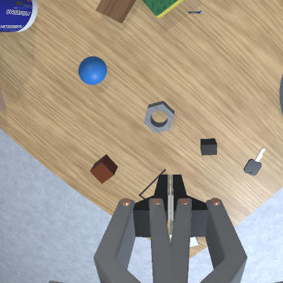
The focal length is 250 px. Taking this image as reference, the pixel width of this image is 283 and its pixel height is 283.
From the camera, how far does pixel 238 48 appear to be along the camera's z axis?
0.30m

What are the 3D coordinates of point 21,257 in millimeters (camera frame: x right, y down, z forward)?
(-1024, 957, 1747)

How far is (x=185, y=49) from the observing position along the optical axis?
317 mm

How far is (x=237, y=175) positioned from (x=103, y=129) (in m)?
0.23

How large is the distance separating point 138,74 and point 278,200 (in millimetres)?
1250

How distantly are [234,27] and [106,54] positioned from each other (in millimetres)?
183

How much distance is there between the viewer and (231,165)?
375 mm

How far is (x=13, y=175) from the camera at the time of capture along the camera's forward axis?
4.572ft

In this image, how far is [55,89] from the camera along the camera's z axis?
365mm

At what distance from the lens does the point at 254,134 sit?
1.145ft

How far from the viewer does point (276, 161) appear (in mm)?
361

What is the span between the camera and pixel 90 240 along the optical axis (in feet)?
4.97

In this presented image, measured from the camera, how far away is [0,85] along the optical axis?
1.228 ft

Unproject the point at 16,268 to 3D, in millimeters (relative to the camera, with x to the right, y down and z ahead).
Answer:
(-1156, 1134, 1841)

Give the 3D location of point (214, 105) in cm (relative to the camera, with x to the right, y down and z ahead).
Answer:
(10.6, -5.2, 34.2)

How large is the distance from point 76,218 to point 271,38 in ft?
4.73
